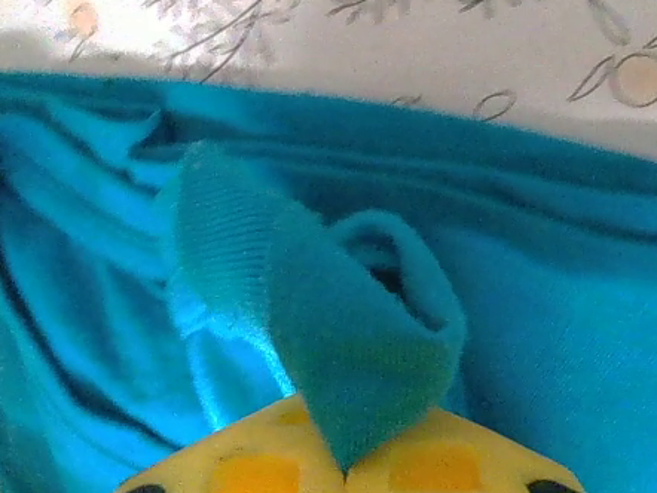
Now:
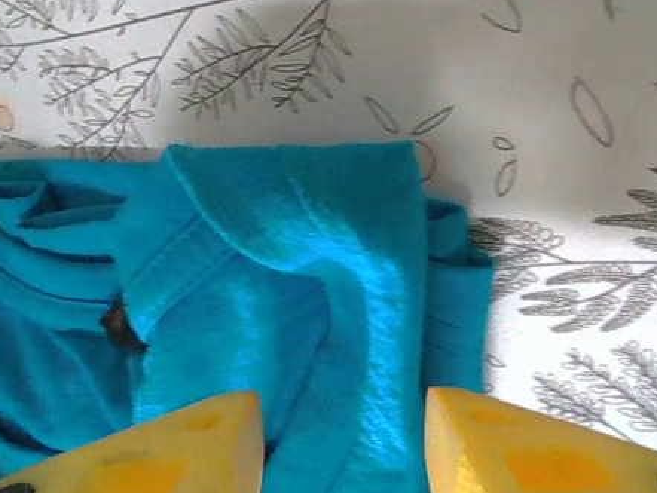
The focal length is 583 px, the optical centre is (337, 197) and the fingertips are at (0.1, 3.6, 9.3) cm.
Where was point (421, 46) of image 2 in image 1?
out of view
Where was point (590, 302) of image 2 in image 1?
out of view
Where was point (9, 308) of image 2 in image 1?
[94, 250]
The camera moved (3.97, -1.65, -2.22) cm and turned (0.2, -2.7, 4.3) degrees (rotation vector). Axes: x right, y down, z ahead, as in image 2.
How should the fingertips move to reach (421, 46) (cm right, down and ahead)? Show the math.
Same point in image 1: out of view, so can't triangulate
Estimated depth ≈ 11.0 cm
Right of the camera = (x - centre x) · depth / focal length = (421 - 337) · 11.0 / 583 = 1.6 cm
Down from the camera = (y - centre y) · depth / focal length = (46 - 197) · 11.0 / 583 = -2.8 cm
From the fingertips = (right, down, depth) - fingertips = (1.6, -2.8, 11.0) - (0.1, 3.6, 9.3) = (1.5, -6.4, 1.7) cm
If I closed now, would that point be between the fingertips? no
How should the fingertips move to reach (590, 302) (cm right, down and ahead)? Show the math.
Same point in image 1: out of view, so can't triangulate
Estimated depth ≈ 11.3 cm
Right of the camera = (x - centre x) · depth / focal length = (590 - 337) · 11.3 / 583 = 4.9 cm
Down from the camera = (y - centre y) · depth / focal length = (302 - 197) · 11.3 / 583 = 2.0 cm
From the fingertips = (right, down, depth) - fingertips = (4.9, 2.0, 11.3) - (0.1, 3.6, 9.3) = (4.8, -1.6, 2.0) cm
If I closed now, would that point be between the fingertips? no
